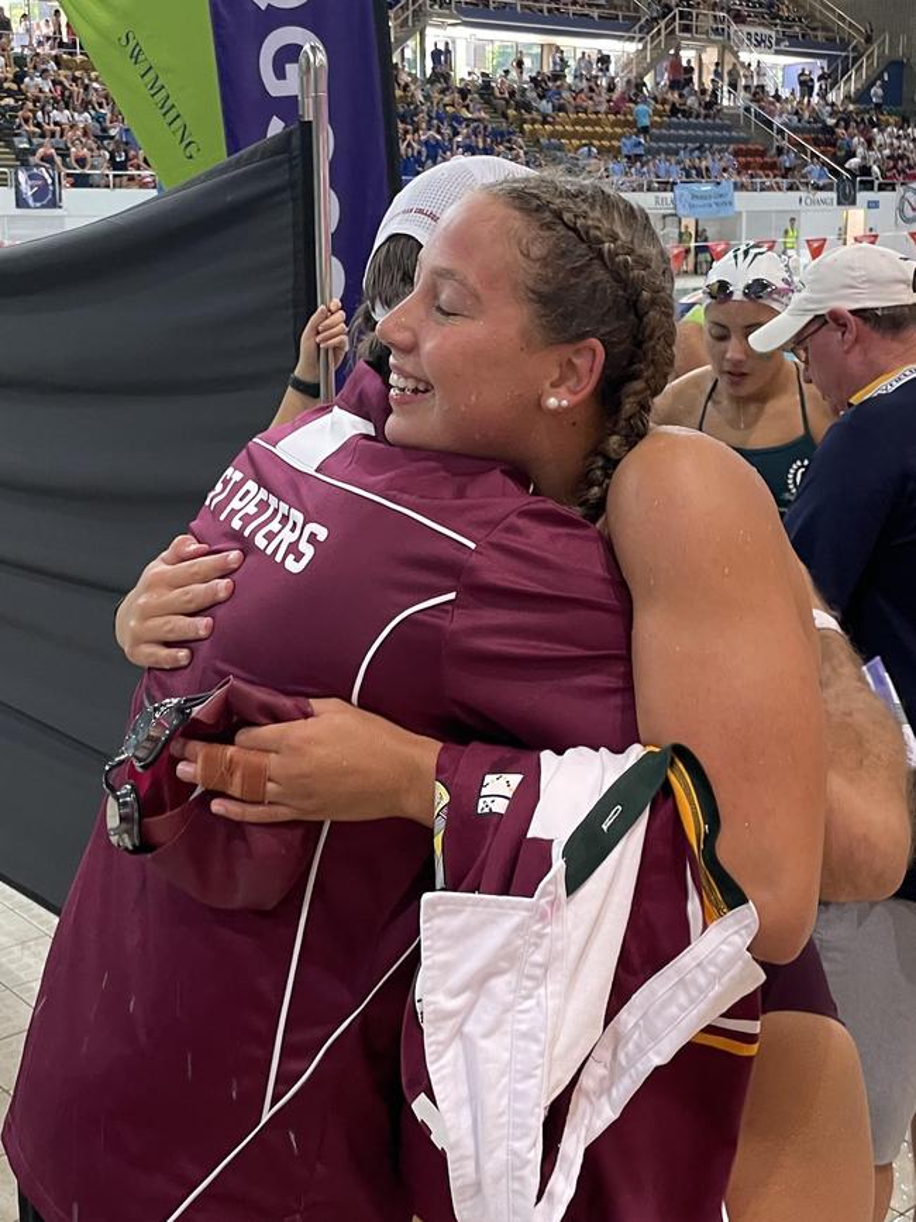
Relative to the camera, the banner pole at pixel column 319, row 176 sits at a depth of 197 centimeters.
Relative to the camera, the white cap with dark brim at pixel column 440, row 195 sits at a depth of 193 centimeters.
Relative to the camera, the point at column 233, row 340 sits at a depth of 212 centimeters.
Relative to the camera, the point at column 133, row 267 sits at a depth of 225 centimeters.
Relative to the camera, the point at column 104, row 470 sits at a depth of 239 centimeters.
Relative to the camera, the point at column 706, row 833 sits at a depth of 136 centimeters.
